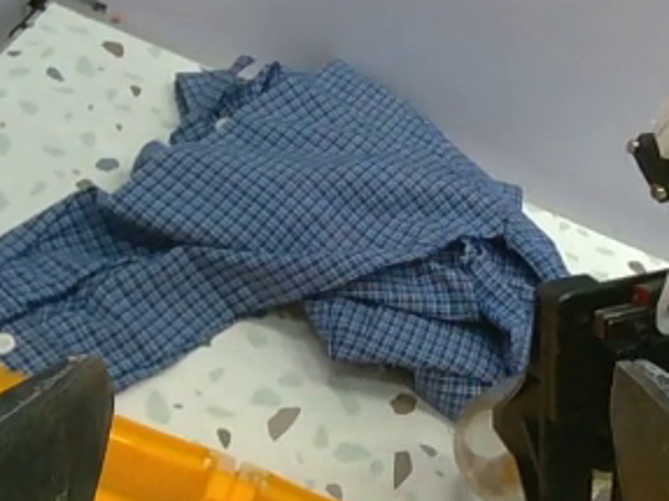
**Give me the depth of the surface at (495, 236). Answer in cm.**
Roughly 62.9 centimetres

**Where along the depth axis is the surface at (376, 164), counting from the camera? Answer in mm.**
Roughly 601 millimetres

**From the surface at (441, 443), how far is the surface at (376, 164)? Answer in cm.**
Roughly 18.6 centimetres

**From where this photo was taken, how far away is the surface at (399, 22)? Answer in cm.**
Roughly 69.9 centimetres

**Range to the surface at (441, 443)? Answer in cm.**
Roughly 54.9 centimetres

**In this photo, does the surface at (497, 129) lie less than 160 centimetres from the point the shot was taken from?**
Yes

